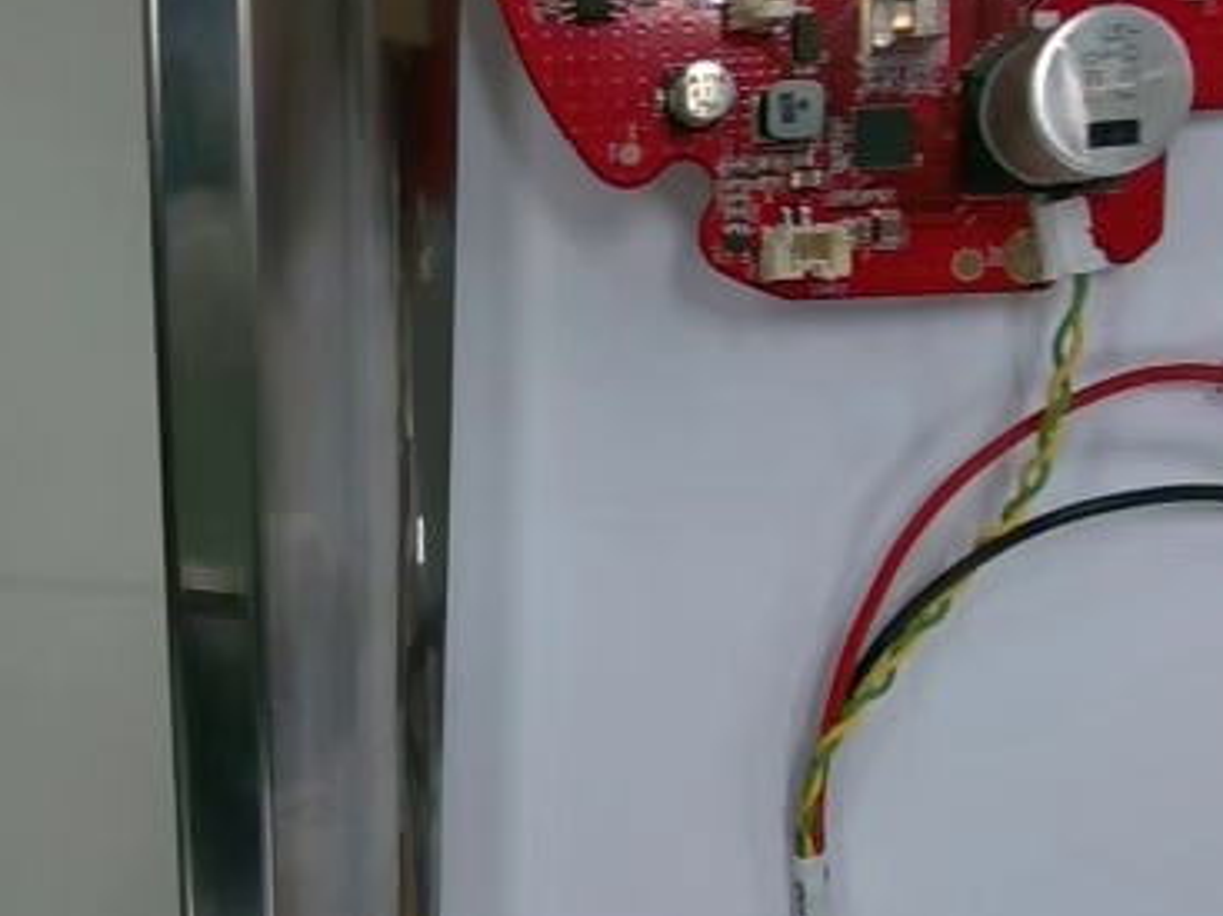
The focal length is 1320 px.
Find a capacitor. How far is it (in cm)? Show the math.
Location: (1108, 88)
Opposite edges: (1062, 25), (1110, 177)
Apparent size = √((1110 − 1062)² + (177 − 25)²) = 159 px
Physical size ≈ 1.6 cm
Depth = focal length × physical size / apparent size = 1320 × 1.6 / 159 = 13.3 cm
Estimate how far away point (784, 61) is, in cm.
14.2
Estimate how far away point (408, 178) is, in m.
0.16
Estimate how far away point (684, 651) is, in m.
0.17
